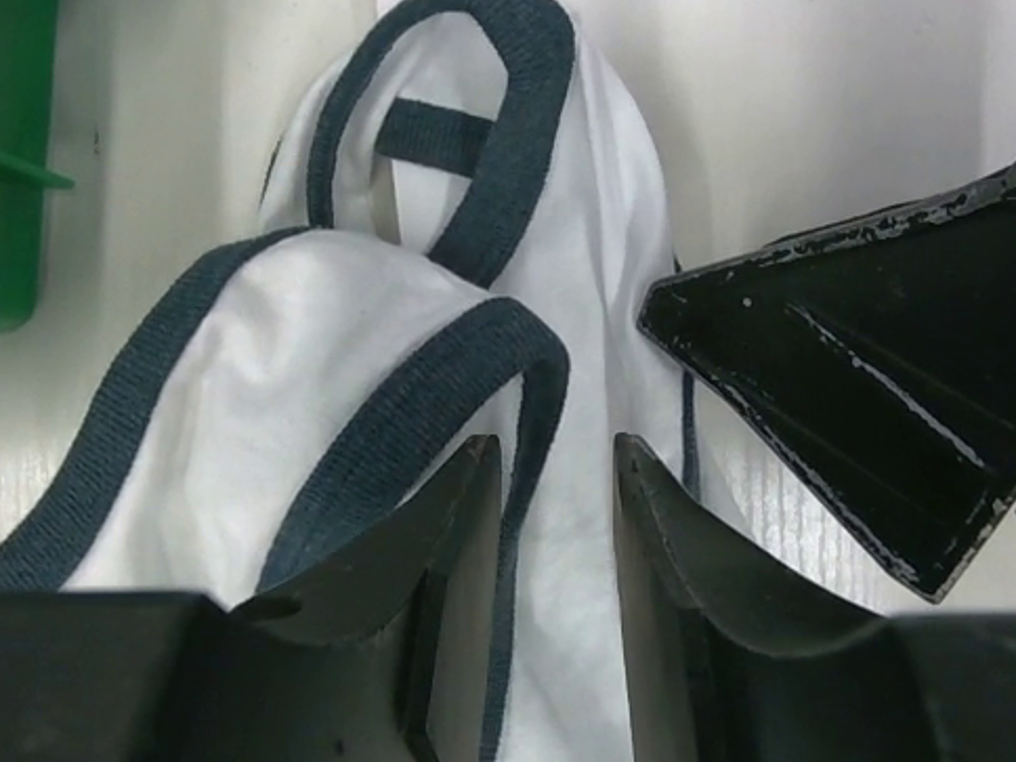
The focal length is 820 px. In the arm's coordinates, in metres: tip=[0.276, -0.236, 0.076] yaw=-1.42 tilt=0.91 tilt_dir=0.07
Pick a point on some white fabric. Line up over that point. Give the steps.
White fabric: pixel (590, 255)
Where the gripper would land: (545, 449)
Offset right in the image: about 0.011 m
Offset up in the image: about 0.042 m
Image right, in the arm's axes = (cos(yaw), sin(yaw)) = (cos(-1.42), sin(-1.42)) = (0.150, -0.989)
Image up, in the arm's axes = (-sin(yaw), cos(yaw)) = (0.989, 0.150)
Move = offset right * image right + offset up * image up = 0.011 * (0.150, -0.989) + 0.042 * (0.989, 0.150) = (0.043, -0.005) m
New position = tip + move = (0.276, -0.236) + (0.043, -0.005) = (0.319, -0.241) m
Length of the move = sqrt(0.043^2 + (-0.005)^2) = 0.043 m
Lined up already (within 0.02 m)? 0.043 >= 0.02, so no
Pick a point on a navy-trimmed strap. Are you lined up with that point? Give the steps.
Navy-trimmed strap: pixel (530, 30)
Where the gripper would land: (545, 449)
Offset right in the image: about -0.003 m
Offset up in the image: about 0.085 m
Image right, in the arm's axes = (cos(yaw), sin(yaw)) = (cos(-1.42), sin(-1.42)) = (0.150, -0.989)
Image up, in the arm's axes = (-sin(yaw), cos(yaw)) = (0.989, 0.150)
Move = offset right * image right + offset up * image up = -0.003 * (0.150, -0.989) + 0.085 * (0.989, 0.150) = (0.084, 0.016) m
New position = tip + move = (0.276, -0.236) + (0.084, 0.016) = (0.360, -0.220) m
Length of the move = sqrt(0.084^2 + 0.016^2) = 0.086 m
Lined up (within 0.02 m)? 0.086 >= 0.02, so no
